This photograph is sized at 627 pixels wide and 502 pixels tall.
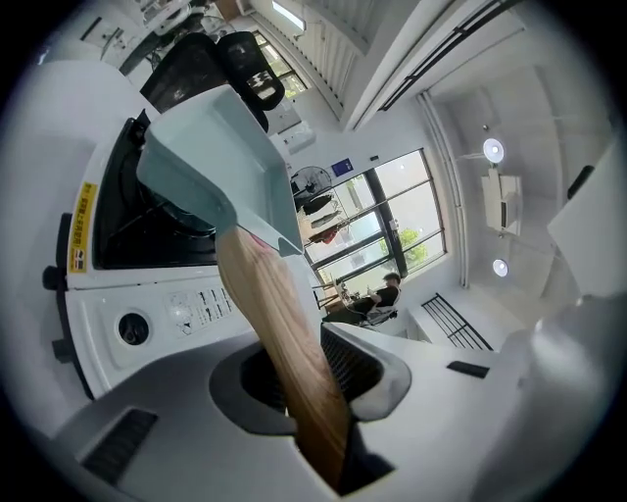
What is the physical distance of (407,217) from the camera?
11.769 ft

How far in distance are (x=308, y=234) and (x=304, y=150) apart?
194.2 cm

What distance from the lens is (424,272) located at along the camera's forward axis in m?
3.827

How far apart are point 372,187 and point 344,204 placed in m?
0.830

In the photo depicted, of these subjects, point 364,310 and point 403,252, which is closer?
point 364,310

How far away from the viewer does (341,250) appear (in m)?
3.937

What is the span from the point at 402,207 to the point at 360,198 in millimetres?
1241

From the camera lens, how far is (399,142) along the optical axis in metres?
2.737

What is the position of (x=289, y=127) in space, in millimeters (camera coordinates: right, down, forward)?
(-404, -2474, 2445)

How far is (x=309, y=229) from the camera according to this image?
3.522 metres

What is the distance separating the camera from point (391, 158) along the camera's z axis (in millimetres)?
2889

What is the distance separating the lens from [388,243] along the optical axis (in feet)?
12.517

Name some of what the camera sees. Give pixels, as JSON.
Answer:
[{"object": "pan", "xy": [211, 157]}]

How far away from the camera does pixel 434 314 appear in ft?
11.910

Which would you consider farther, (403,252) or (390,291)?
(403,252)

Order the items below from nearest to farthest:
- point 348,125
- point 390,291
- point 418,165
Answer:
point 390,291
point 348,125
point 418,165

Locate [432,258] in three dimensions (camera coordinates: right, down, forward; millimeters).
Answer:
(3981, 230, 3990)

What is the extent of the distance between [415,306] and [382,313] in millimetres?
3904
